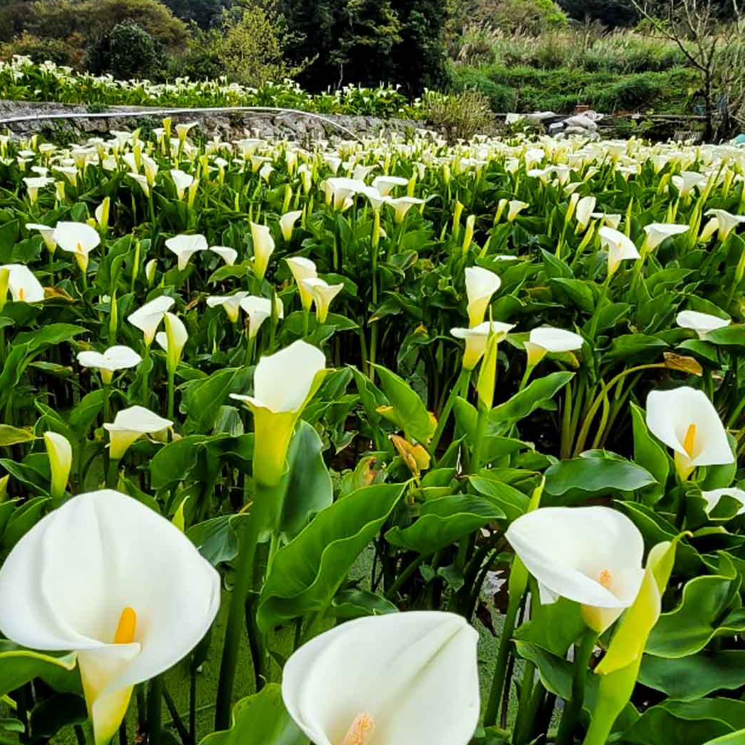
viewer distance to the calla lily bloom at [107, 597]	20.6 inches
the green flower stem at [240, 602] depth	31.4 inches
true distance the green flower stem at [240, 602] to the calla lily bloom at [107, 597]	11.1 inches
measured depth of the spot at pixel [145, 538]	20.9 inches
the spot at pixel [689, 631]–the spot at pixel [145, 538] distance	19.1 inches
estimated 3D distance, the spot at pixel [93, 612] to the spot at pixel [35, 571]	1.8 inches
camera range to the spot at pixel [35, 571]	19.3 inches
